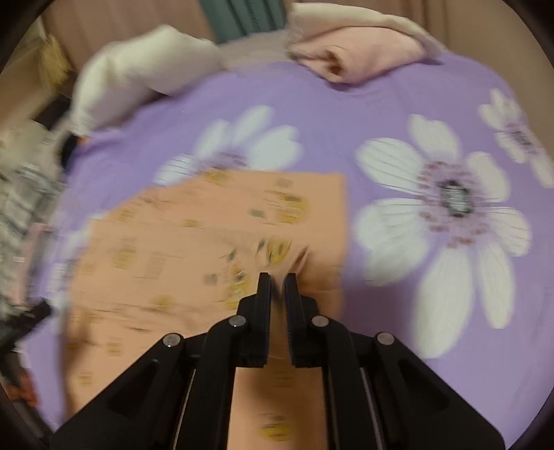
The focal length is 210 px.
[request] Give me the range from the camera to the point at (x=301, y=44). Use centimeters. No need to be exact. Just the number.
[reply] 27
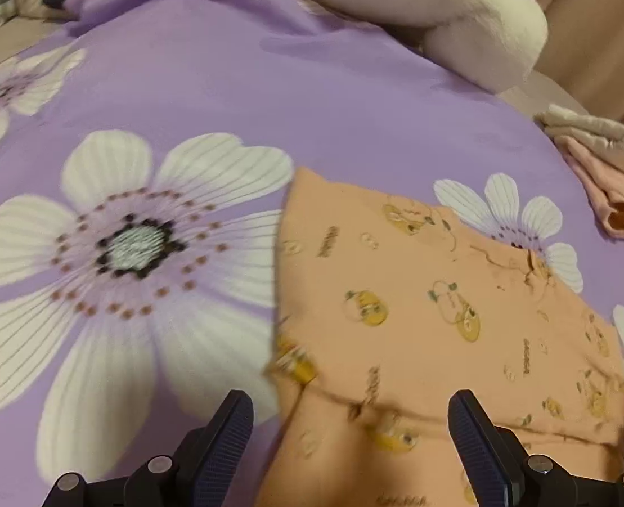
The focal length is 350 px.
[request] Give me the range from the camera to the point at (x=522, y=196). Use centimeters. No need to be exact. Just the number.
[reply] 36
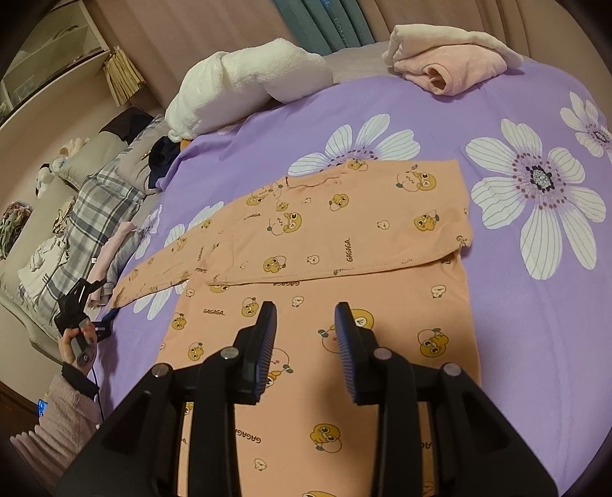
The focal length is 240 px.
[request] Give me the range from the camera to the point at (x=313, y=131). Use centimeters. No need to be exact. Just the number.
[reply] 43
